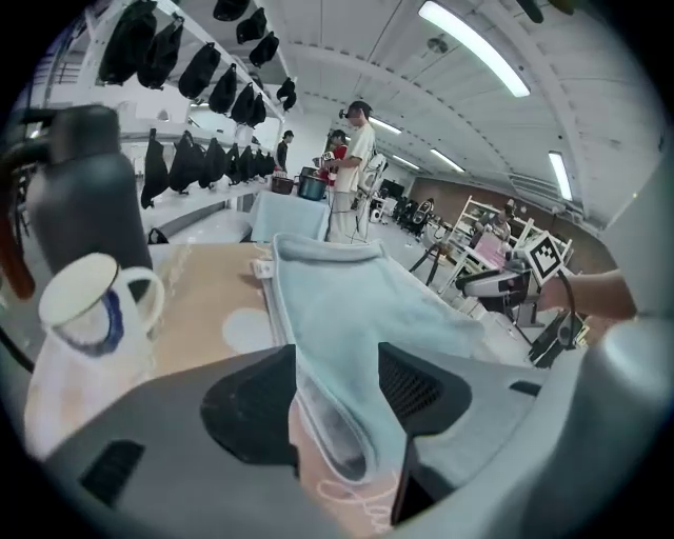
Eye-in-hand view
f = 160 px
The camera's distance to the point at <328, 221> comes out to 5.1ft.
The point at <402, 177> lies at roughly 18.0ft from the camera.
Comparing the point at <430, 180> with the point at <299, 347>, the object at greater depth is the point at <430, 180>.
